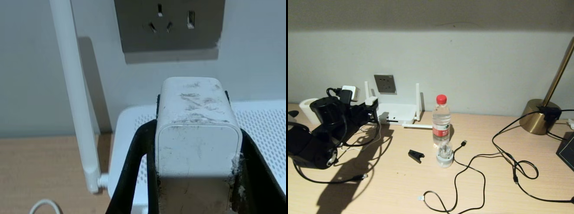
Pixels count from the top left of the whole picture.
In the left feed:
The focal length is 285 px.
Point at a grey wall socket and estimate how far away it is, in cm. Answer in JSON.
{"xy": [168, 16], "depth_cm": 23.1}
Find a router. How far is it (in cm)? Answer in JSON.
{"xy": [279, 145], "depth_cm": 24.7}
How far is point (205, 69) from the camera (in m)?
0.276
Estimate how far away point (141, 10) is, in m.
0.225
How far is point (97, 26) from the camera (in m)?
0.240
